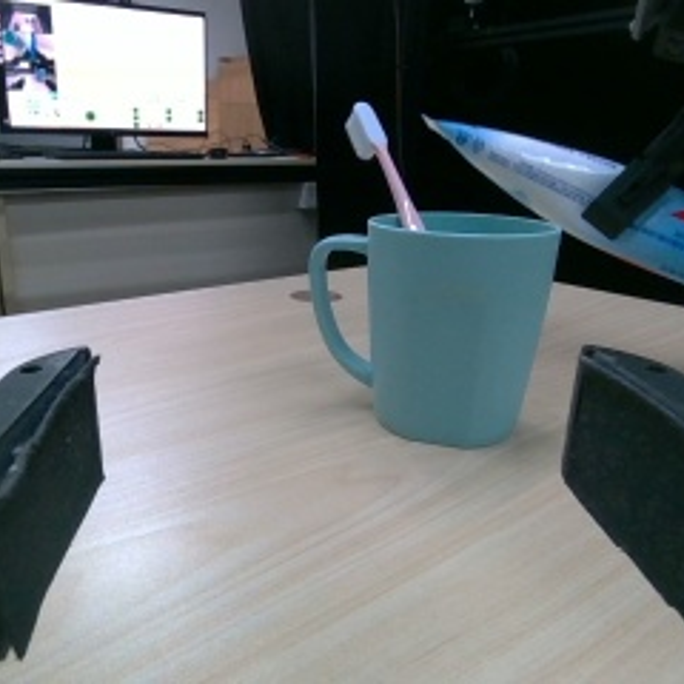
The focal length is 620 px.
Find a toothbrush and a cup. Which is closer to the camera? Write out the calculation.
Toothbrush: pixel (369, 141), depth ≈ 33.2 cm
Cup: pixel (457, 275), depth ≈ 25.8 cm
Depths: 25.8 < 33.2
Closer to the camera: cup
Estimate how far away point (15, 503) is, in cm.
7.0
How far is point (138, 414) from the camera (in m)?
0.322
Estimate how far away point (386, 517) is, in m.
0.237
